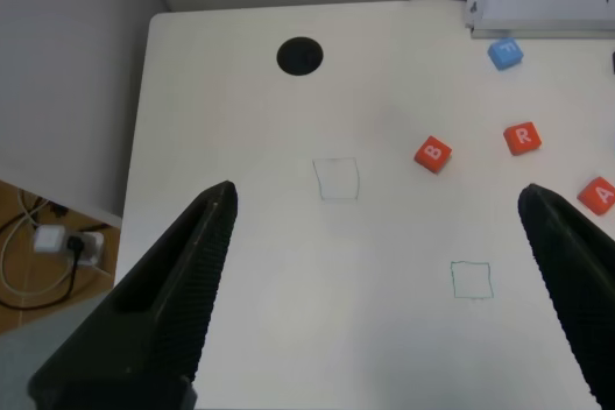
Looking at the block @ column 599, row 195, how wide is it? around 3.3cm
